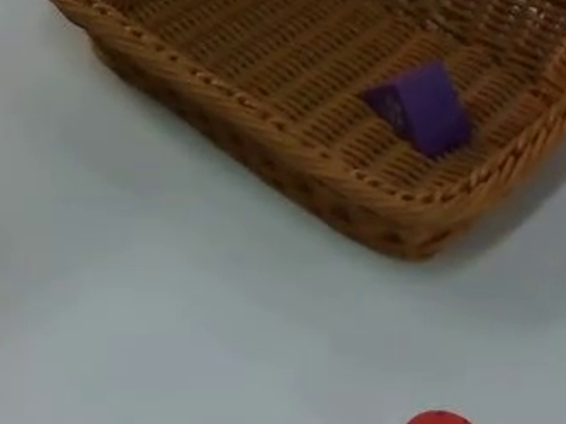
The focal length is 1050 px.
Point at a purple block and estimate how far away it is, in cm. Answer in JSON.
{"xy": [418, 102], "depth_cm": 52.6}
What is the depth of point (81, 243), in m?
0.512
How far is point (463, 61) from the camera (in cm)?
58.3
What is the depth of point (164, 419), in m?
0.443
